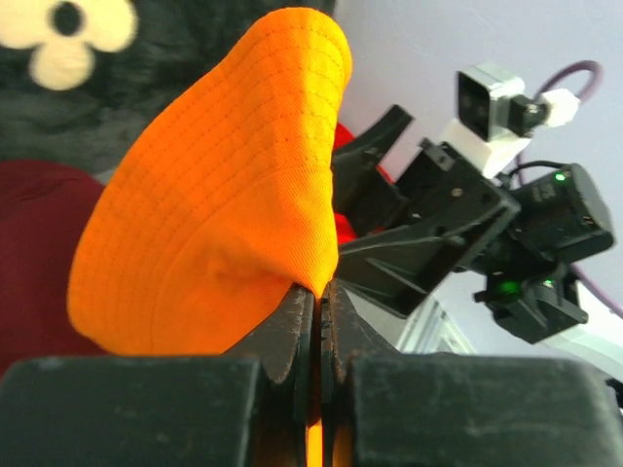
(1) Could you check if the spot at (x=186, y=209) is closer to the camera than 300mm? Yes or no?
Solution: Yes.
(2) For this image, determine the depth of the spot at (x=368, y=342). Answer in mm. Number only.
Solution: 86
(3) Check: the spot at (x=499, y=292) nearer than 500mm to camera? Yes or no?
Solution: Yes.
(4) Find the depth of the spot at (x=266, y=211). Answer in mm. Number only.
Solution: 138
